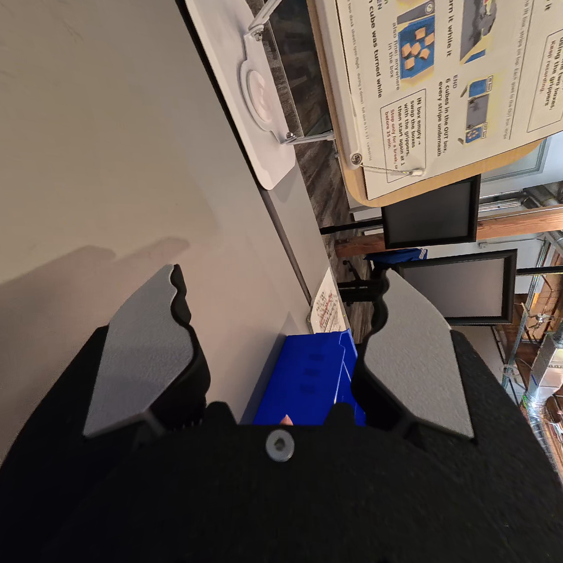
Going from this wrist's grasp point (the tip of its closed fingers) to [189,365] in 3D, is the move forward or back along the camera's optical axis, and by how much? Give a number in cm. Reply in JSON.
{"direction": "back", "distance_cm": 7.4}

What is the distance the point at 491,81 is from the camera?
23.9 centimetres

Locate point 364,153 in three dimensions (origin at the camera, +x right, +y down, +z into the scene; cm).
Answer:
(9.7, -14.8, 27.4)

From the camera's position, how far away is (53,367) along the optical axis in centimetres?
13.9

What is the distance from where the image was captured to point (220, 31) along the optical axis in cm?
28.2

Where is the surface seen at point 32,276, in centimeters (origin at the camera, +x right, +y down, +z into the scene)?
(-14.0, -0.3, 13.3)

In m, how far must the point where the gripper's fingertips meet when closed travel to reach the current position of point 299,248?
0.319

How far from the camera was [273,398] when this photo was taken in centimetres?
30.6

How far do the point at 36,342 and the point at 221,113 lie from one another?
28.5 cm

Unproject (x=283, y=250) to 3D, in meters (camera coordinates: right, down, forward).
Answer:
(0.003, -0.052, 0.394)

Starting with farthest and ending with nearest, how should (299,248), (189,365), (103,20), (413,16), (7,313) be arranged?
(299,248) > (413,16) > (103,20) > (7,313) > (189,365)

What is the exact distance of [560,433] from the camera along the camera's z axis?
4272 millimetres

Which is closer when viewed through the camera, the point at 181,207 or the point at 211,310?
the point at 181,207

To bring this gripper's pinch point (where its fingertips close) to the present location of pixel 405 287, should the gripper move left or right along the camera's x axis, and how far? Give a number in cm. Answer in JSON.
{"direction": "right", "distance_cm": 5.5}

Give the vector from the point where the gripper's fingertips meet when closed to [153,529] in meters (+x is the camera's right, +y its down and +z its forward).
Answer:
(-0.020, 0.050, -0.105)

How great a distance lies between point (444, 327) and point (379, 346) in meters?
0.028

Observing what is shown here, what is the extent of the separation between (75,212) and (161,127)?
0.366 feet

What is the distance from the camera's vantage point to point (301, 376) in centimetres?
31.1

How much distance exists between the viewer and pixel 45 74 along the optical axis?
0.469ft

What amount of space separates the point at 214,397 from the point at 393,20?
395 mm

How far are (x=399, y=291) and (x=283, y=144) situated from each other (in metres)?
0.374

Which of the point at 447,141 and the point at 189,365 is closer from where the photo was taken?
the point at 189,365

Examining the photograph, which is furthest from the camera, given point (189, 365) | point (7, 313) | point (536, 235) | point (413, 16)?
point (536, 235)

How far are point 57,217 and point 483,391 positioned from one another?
0.718 feet

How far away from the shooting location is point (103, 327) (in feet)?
0.265

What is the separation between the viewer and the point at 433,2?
207 millimetres
